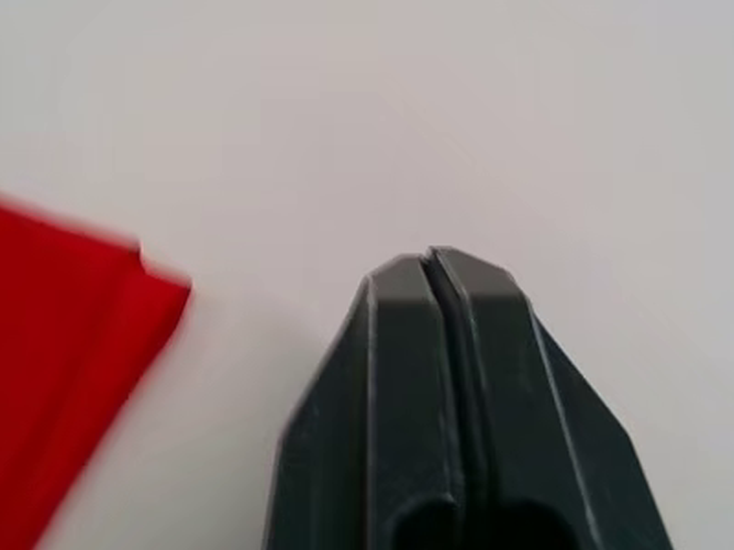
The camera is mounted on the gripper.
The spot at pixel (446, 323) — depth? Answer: About 7.1 cm.
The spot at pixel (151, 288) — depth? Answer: About 11.5 cm.
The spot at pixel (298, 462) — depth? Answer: About 6.3 cm.
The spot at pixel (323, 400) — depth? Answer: About 6.7 cm.
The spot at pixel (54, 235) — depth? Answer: About 12.3 cm.
